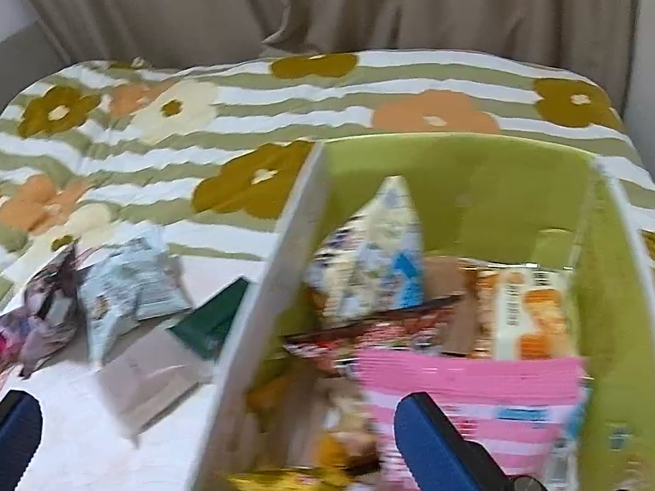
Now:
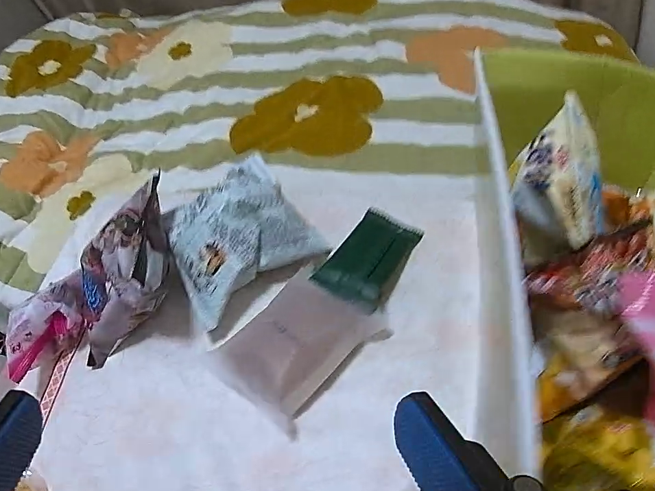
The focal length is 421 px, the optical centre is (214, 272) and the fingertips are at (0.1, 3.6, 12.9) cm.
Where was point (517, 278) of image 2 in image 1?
[263, 345]
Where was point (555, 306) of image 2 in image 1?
[323, 372]
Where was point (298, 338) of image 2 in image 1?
[143, 373]
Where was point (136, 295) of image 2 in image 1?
[44, 329]
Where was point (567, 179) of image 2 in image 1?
[350, 260]
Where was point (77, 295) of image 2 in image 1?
[20, 323]
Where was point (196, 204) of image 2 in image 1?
[103, 263]
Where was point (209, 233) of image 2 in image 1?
[101, 287]
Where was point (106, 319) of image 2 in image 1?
[29, 343]
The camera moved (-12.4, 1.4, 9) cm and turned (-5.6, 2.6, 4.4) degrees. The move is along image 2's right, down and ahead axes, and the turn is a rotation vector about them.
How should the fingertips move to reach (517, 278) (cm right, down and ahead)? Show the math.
In image 1: (263, 345)
Lens distortion: too large to triangulate
Depth ≈ 14.6 cm
Right of the camera ≈ 13.0 cm
Down from the camera ≈ 0.2 cm
From the fingertips = (right, down, depth) − fingertips = (13.0, 0.2, 14.6) − (0.1, 3.6, 12.9) = (12.9, -3.4, 1.7) cm
Between the fingers? no
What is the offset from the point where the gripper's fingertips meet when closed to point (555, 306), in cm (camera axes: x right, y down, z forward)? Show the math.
In image 1: (323, 372)
Lens distortion: too large to triangulate
Depth ≈ 17.7 cm
Right of the camera ≈ 19.0 cm
Down from the camera ≈ 1.9 cm
From the fingertips = (right, down, depth) − fingertips = (19.0, 1.9, 17.7) − (0.1, 3.6, 12.9) = (18.9, -1.7, 4.8) cm
Between the fingers? no
